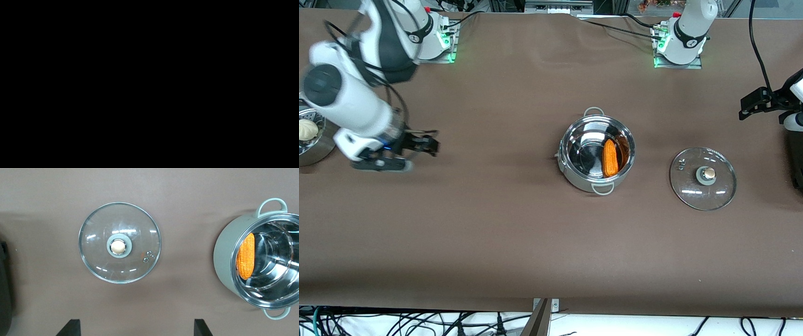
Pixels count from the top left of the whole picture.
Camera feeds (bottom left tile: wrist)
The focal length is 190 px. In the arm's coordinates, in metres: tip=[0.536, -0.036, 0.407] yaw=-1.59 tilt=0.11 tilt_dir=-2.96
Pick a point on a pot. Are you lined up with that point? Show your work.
Pot: at (228, 259)
Where the gripper would land: (143, 244)
Error right in the image ≈ 0.210 m
Error up in the image ≈ -0.025 m
Image right, in the arm's axes = (cos(yaw), sin(yaw)) = (cos(-1.59), sin(-1.59)) = (-0.019, -1.000)
Image up, in the arm's axes = (-sin(yaw), cos(yaw)) = (1.000, -0.019)
Move = error right × image right + error up × image up = 0.210 × (-0.019, -1.000) + (-0.025) × (1.000, -0.019) = (-0.029, -0.210) m
Target = tip + move = (0.536, -0.036) + (-0.029, -0.210) = (0.507, -0.246) m
Length of the move = √((-0.029)² + (-0.210)²) = 0.212 m
Lined up (within 0.02 m)? 0.212 ≥ 0.02, so no
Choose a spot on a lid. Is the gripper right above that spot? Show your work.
Lid: at (120, 242)
Where the gripper would land: (143, 244)
Error right in the image ≈ -0.061 m
Error up in the image ≈ 0.014 m
Image right, in the arm's axes = (cos(yaw), sin(yaw)) = (cos(-1.59), sin(-1.59)) = (-0.019, -1.000)
Image up, in the arm's axes = (-sin(yaw), cos(yaw)) = (1.000, -0.019)
Move = error right × image right + error up × image up = -0.061 × (-0.019, -1.000) + 0.014 × (1.000, -0.019) = (0.015, 0.061) m
Target = tip + move = (0.536, -0.036) + (0.015, 0.061) = (0.551, 0.025) m
Length of the move = √(0.015² + 0.061²) = 0.063 m
Lined up (within 0.02 m)? 0.063 ≥ 0.02, so no
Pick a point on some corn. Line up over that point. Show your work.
Corn: at (246, 256)
Where the gripper would land: (143, 244)
Error right in the image ≈ 0.269 m
Error up in the image ≈ -0.026 m
Image right, in the arm's axes = (cos(yaw), sin(yaw)) = (cos(-1.59), sin(-1.59)) = (-0.019, -1.000)
Image up, in the arm's axes = (-sin(yaw), cos(yaw)) = (1.000, -0.019)
Move = error right × image right + error up × image up = 0.269 × (-0.019, -1.000) + (-0.026) × (1.000, -0.019) = (-0.031, -0.269) m
Target = tip + move = (0.536, -0.036) + (-0.031, -0.269) = (0.505, -0.305) m
Length of the move = √((-0.031)² + (-0.269)²) = 0.271 m
Lined up to begin with (within 0.02 m)? 0.271 ≥ 0.02, so no
